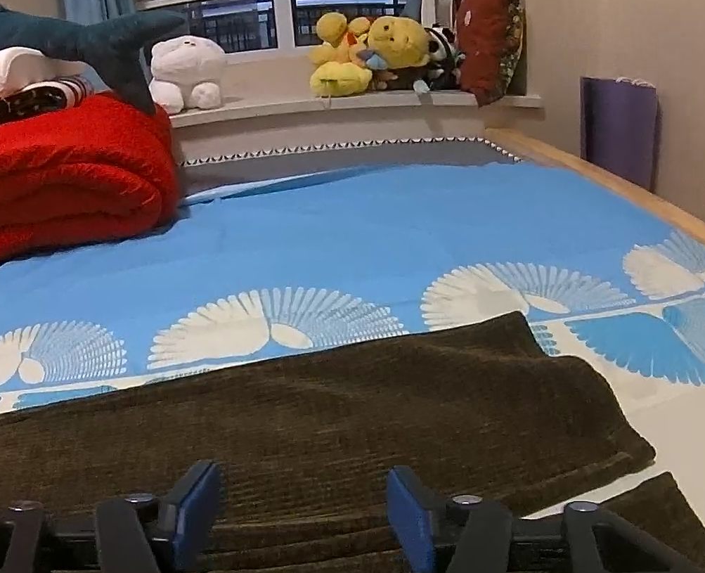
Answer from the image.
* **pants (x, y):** [310, 415]
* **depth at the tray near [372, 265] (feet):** not in this picture
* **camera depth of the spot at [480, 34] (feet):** 4.3
